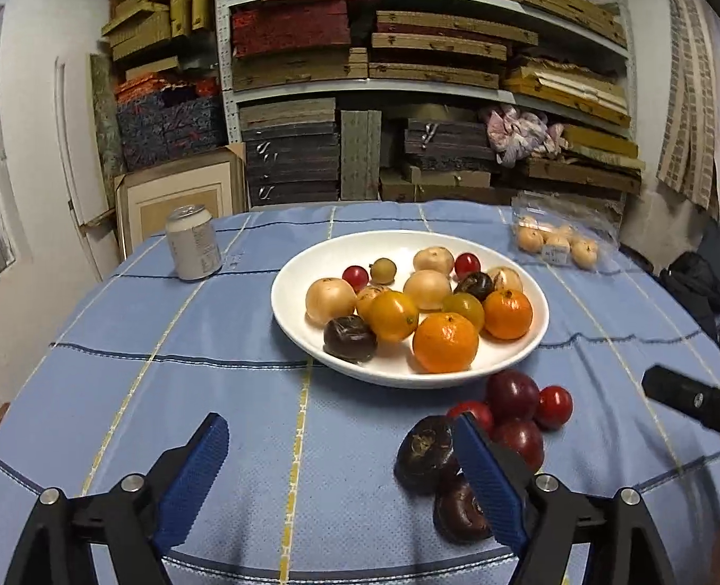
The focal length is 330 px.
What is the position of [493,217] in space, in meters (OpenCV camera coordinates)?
(0.247, -0.143, 0.561)

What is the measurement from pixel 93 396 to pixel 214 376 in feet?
0.414

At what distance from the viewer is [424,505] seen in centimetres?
15.6

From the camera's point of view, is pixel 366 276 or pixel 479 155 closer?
pixel 366 276

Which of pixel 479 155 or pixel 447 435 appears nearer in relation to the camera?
pixel 447 435

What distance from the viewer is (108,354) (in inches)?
10.22

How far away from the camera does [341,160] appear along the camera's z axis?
1.287 meters

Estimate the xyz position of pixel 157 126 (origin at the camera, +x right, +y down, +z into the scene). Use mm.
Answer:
(-904, -802, 1155)

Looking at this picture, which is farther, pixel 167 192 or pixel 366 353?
pixel 167 192

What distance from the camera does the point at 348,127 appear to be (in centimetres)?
121.9

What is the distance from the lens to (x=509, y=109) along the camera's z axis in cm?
115.0

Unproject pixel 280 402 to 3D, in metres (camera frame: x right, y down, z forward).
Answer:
(-0.058, 0.080, 0.224)

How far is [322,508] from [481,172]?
1396 mm

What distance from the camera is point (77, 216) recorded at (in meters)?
0.973

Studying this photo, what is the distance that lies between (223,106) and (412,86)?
0.757 m

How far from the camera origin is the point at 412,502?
0.518ft

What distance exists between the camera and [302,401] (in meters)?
0.225

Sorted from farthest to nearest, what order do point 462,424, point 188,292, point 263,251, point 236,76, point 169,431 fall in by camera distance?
1. point 236,76
2. point 263,251
3. point 188,292
4. point 169,431
5. point 462,424

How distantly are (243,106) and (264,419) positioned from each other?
134.0 cm

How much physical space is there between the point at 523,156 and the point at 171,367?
136.7 cm

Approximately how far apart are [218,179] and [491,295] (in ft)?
3.987

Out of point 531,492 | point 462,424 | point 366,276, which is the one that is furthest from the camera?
point 366,276

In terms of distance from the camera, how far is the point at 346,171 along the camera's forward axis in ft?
4.309
